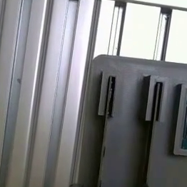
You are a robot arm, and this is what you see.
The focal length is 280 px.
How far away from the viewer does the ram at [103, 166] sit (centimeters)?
Maybe 23.5 centimeters.
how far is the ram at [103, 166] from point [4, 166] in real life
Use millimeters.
They're about 87 millimeters apart.
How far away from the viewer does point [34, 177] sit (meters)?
0.241 meters or so.
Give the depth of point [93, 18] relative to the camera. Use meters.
Maybe 0.249 meters.
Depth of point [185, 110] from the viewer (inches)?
9.0 inches.
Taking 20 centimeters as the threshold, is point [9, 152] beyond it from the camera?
Yes
